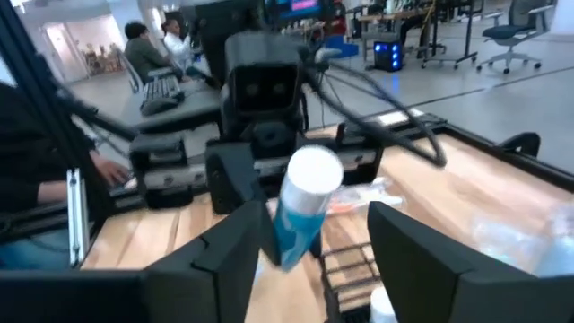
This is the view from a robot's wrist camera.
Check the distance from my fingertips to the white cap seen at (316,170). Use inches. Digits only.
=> 0.7
